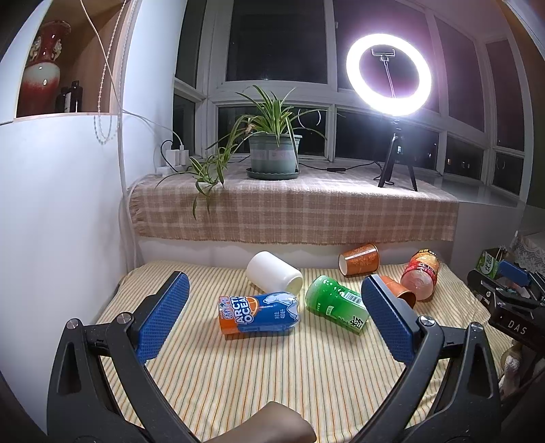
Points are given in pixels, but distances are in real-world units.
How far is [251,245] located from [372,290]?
1.345 ft

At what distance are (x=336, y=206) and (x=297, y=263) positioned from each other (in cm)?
16.6

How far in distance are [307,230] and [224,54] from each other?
1.10 m

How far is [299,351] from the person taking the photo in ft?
0.89

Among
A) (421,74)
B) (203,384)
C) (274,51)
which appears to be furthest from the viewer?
(274,51)

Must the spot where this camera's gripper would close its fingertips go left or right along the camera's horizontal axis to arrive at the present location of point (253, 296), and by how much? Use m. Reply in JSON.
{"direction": "left", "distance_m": 0.031}

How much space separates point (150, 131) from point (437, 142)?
1.69 metres

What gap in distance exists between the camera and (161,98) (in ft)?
1.79

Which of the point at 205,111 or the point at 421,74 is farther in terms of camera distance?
the point at 205,111

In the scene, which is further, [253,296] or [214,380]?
[253,296]

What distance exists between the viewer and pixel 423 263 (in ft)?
1.13

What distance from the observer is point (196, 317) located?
32.7 centimetres

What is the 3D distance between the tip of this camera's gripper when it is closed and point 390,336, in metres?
0.08

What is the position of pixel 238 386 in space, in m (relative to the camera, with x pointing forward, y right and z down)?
(0.209, -0.047, 0.231)

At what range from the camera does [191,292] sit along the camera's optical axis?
15.36 inches

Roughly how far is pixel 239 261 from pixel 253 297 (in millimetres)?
202

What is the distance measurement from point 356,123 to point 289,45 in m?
0.62

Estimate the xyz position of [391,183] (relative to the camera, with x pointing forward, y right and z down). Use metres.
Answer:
(0.549, 0.352, -0.094)

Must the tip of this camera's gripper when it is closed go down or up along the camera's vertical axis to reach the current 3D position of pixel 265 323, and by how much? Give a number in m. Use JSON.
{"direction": "down", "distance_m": 0.126}

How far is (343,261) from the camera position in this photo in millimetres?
448

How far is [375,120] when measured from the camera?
1.08 meters

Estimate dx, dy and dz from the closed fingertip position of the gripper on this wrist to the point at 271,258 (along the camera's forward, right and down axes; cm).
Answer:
(27.0, -0.2, 4.9)

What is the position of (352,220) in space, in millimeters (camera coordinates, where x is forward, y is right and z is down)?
(461, 183, 11)

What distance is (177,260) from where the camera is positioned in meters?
0.51

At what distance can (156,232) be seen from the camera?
47.6cm

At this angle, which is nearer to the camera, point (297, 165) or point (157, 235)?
point (157, 235)

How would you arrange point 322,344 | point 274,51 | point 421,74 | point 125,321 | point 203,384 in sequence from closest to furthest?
point 125,321, point 203,384, point 322,344, point 421,74, point 274,51
